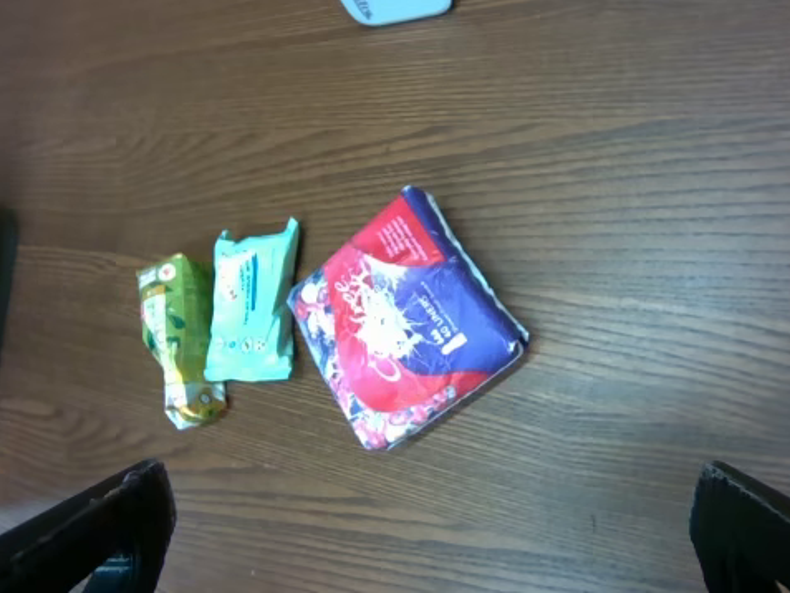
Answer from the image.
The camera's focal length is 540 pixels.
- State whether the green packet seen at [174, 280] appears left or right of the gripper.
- Left.
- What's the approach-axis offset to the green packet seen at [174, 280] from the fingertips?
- 0.338 meters.
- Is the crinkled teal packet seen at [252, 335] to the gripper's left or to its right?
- Left.
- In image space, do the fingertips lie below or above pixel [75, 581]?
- Above.
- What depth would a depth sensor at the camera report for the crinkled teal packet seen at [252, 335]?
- 0.425 meters.
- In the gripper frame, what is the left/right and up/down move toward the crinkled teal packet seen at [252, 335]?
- 0.142 meters to the left, then 0.136 meters down.
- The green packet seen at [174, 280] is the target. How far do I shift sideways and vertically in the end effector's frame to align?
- 0.215 meters to the left, then 0.106 meters down.
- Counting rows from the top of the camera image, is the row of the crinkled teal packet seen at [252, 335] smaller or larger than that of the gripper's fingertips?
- Smaller.
